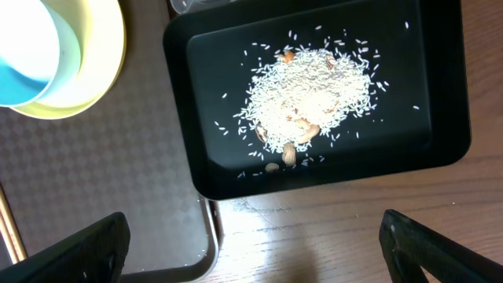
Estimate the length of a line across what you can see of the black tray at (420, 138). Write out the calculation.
Actual size ~ 27.7 cm
Opposite edges: (177, 109), (464, 64)
Size in pixels = sqrt((464 - 177)**2 + (109 - 64)**2) = 291 px
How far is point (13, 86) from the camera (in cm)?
28.8
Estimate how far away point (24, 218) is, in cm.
33.0
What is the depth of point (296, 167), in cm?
29.0
